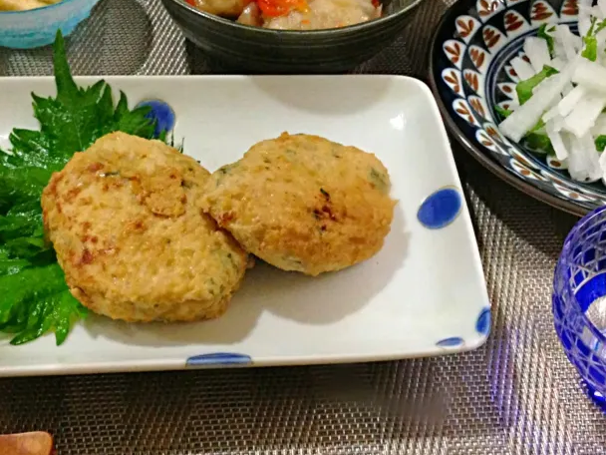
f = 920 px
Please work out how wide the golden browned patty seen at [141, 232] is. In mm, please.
68 millimetres
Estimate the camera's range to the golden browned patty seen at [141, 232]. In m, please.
0.294 metres
